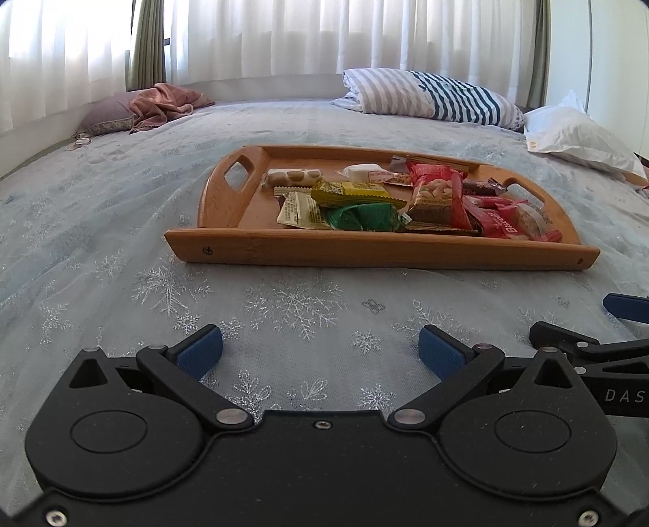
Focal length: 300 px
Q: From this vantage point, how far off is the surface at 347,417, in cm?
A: Approximately 6.0 cm
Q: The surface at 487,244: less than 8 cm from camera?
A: No
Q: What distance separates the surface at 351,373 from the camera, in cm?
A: Approximately 13.3 cm
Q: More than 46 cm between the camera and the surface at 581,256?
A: No
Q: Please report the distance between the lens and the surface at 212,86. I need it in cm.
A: Approximately 141.7 cm
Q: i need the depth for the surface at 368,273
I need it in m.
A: Approximately 0.200 m
